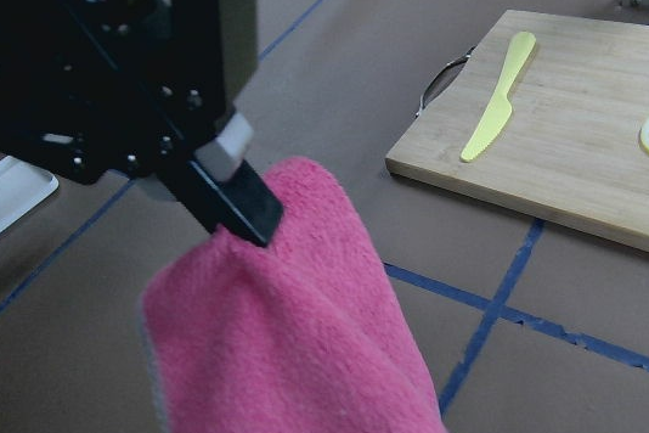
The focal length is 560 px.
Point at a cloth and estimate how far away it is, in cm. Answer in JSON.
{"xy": [295, 391], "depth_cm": 19.5}
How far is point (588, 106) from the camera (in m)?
0.468
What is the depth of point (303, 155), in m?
0.539
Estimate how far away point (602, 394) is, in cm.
33.6
